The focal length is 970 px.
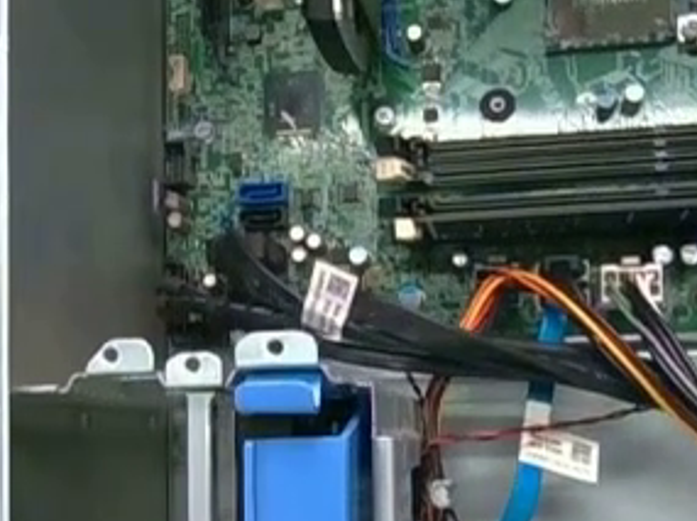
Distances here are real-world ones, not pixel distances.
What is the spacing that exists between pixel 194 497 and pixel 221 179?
0.586ft

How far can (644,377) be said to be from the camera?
0.27 m

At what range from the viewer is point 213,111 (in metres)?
0.37

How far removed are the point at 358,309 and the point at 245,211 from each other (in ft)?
0.31

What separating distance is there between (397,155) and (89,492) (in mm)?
150

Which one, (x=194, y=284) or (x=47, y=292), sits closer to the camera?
(x=47, y=292)

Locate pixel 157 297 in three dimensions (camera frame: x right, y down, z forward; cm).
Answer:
(-6.6, 1.3, 33.6)

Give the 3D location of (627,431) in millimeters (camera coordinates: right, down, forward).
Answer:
(97, 60, 337)

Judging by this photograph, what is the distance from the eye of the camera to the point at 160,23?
37.0 centimetres

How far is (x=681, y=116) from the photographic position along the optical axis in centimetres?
33.5

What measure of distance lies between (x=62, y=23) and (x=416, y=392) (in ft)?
0.47

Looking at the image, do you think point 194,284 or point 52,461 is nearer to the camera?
point 52,461

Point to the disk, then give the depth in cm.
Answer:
(302, 468), 19.5 cm

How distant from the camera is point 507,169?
13.18 inches

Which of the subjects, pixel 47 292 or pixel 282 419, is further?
pixel 47 292

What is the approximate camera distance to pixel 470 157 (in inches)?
13.34

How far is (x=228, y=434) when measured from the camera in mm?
206

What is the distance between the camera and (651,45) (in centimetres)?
34.0
